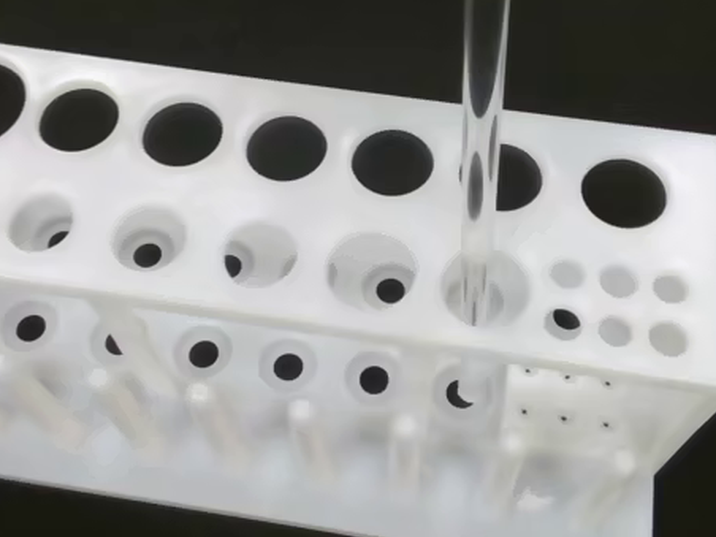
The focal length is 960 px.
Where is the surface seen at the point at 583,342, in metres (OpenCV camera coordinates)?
(0.055, 0.018, 0.235)

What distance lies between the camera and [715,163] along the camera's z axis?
25.3 centimetres

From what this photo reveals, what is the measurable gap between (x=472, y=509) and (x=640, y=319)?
95 mm

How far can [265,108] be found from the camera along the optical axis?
26.4 cm

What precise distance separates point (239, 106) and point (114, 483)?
0.418 feet

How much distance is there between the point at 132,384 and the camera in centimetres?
28.8

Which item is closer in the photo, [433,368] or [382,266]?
[433,368]

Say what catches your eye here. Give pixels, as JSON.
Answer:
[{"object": "glass rod", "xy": [487, 78]}]

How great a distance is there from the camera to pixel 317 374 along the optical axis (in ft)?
1.052

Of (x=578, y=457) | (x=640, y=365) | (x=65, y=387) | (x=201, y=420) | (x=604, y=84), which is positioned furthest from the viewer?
(x=604, y=84)

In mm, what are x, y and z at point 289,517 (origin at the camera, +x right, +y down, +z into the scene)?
(-21, 77, 301)

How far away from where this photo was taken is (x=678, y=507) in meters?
0.303

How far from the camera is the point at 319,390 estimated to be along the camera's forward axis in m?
0.318

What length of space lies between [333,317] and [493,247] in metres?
0.045

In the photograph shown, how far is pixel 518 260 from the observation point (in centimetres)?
24.4

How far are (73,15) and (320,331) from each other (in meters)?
0.218

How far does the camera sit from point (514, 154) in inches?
10.53

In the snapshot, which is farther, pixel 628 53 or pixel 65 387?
pixel 628 53
